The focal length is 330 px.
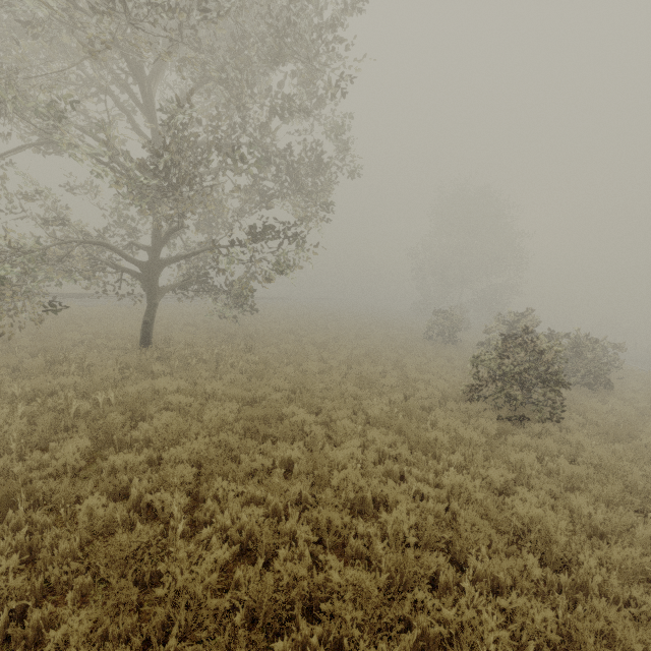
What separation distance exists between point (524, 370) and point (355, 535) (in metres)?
7.48

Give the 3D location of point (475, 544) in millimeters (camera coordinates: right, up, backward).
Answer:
(2087, -3049, -4527)

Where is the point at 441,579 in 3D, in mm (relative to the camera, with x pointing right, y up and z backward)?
(1497, -3262, -4184)

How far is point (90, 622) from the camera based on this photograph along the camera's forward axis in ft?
10.5

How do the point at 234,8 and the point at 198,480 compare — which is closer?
the point at 198,480

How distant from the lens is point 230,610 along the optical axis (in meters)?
3.50

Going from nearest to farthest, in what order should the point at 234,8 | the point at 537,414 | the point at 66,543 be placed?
the point at 66,543, the point at 234,8, the point at 537,414

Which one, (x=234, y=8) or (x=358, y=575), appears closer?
(x=358, y=575)

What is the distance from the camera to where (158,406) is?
7.96 meters

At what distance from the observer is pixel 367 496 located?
5.57 meters

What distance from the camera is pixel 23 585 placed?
11.3 feet

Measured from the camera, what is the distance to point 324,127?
12.5m

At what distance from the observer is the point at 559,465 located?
7.38 meters

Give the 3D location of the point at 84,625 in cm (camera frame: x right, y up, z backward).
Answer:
(-234, -292, -317)

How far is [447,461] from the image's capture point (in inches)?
289

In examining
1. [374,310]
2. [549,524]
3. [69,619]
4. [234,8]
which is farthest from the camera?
[374,310]

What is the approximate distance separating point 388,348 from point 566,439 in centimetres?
1058

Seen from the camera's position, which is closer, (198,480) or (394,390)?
(198,480)

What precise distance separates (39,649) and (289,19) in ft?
40.8

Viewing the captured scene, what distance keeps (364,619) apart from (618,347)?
21.4m

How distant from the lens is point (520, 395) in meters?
10.3

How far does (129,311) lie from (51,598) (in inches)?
801

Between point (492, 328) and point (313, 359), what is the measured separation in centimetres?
1018
